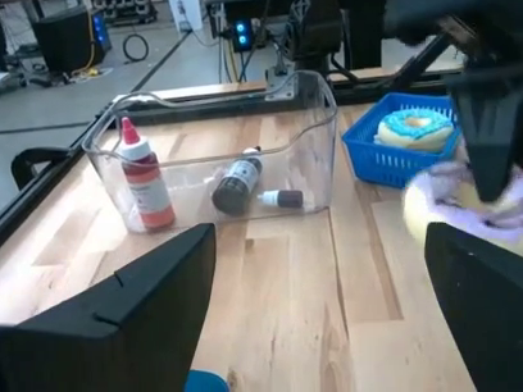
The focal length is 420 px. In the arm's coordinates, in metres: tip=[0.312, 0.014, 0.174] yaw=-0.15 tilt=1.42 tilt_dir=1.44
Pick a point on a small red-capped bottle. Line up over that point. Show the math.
Small red-capped bottle: at (145, 177)
Spot straight below the gripper: below the picture
Error right in the picture ≈ -0.164 m
Error up in the picture ≈ 0.263 m
Picture right, in the arm's axes = (cos(yaw), sin(yaw)) = (cos(-0.15), sin(-0.15)) = (0.989, -0.149)
Picture up, in the arm's axes = (-sin(yaw), cos(yaw)) = (0.149, 0.989)
Move = error right × picture right + error up × picture up = -0.164 × (0.989, -0.149) + 0.263 × (0.149, 0.989) = (-0.123, 0.285) m
Target = tip + move = (0.312, 0.014) + (-0.123, 0.285) = (0.189, 0.299) m
Length of the move = √((-0.123)² + 0.285²) = 0.310 m
Lined up before moving (within 0.02 m)? 0.310 ≥ 0.02, so no
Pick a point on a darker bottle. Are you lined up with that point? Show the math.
Darker bottle: at (237, 182)
Spot straight below the gripper: below the picture
Error right in the picture ≈ -0.076 m
Error up in the picture ≈ 0.269 m
Picture right, in the arm's axes = (cos(yaw), sin(yaw)) = (cos(-0.15), sin(-0.15)) = (0.989, -0.149)
Picture up, in the arm's axes = (-sin(yaw), cos(yaw)) = (0.149, 0.989)
Move = error right × picture right + error up × picture up = -0.076 × (0.989, -0.149) + 0.269 × (0.149, 0.989) = (-0.035, 0.277) m
Target = tip + move = (0.312, 0.014) + (-0.035, 0.277) = (0.277, 0.291) m
Length of the move = √((-0.035)² + 0.277²) = 0.279 m
Lined up (within 0.02 m)? 0.279 ≥ 0.02, so no
